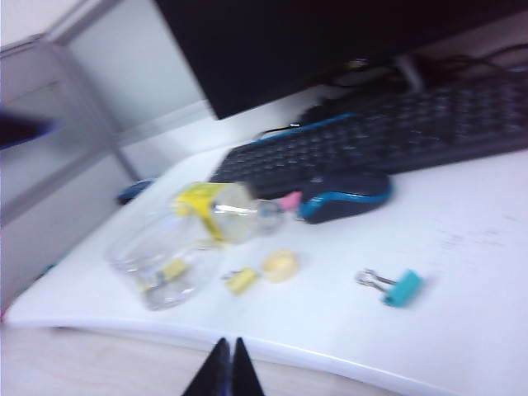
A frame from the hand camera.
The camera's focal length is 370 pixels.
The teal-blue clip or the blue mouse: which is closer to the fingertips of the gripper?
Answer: the teal-blue clip
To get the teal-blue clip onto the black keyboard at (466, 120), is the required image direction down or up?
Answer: up
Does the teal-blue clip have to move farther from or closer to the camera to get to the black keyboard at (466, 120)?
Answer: farther
